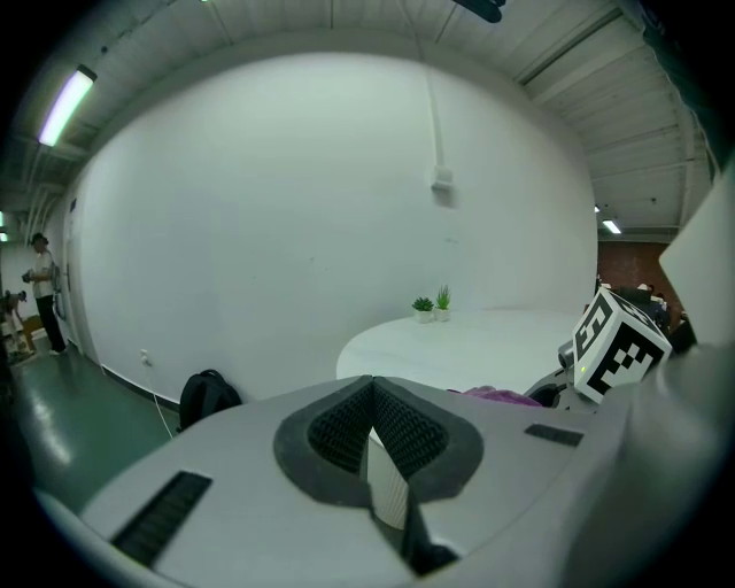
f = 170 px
The spot at pixel (226, 346) is how far from the camera, in cm?
65.3

Can the camera see the table right now?
yes

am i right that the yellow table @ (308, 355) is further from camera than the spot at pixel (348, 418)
yellow table not found

Find the depth of the spot at pixel (358, 179). (Unit: cm)
61.8

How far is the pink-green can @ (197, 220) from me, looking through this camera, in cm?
can't see any pink-green can

